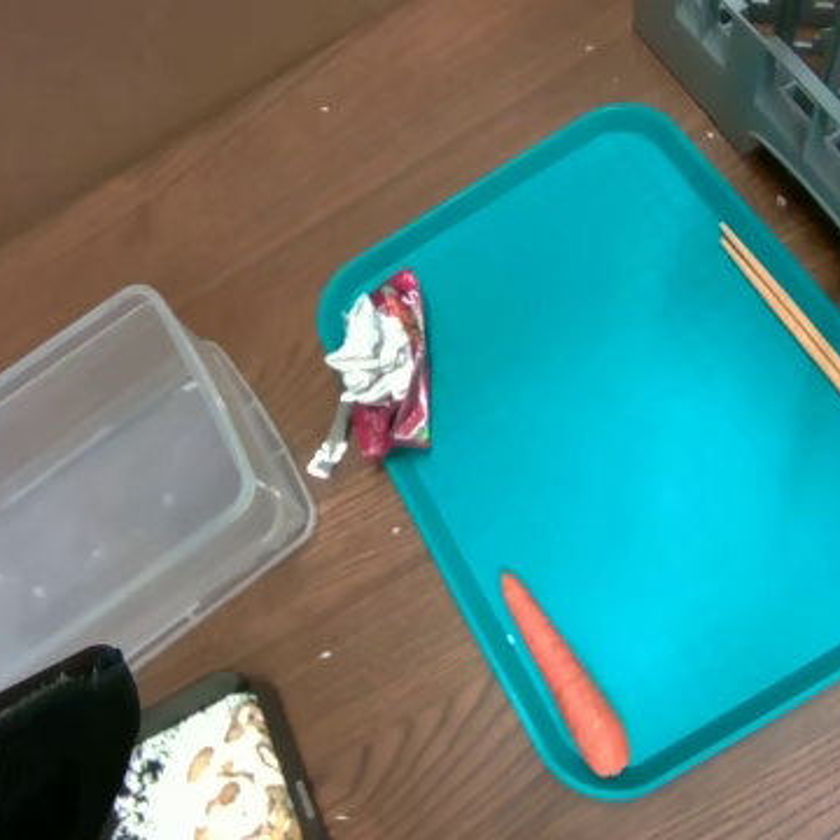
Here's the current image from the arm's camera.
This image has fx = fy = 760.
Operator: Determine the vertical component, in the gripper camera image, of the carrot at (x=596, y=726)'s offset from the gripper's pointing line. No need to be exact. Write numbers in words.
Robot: twenty-seven centimetres down
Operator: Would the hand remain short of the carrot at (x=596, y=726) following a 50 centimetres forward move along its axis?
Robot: no
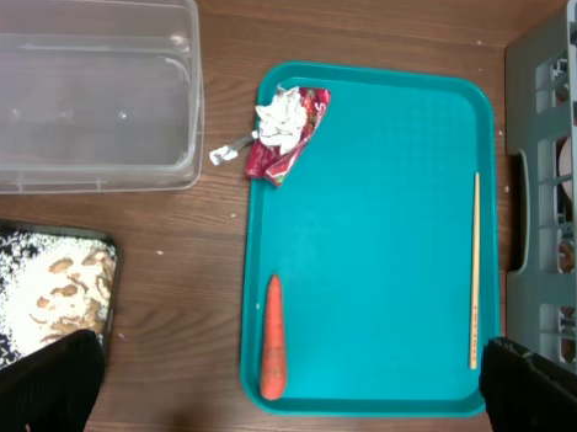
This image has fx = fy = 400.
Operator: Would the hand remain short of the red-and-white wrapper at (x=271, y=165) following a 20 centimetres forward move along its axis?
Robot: yes
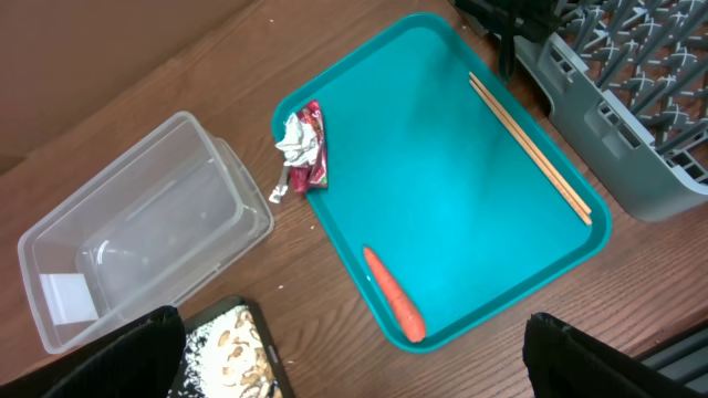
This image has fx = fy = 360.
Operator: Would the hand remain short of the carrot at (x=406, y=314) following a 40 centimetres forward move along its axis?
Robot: no
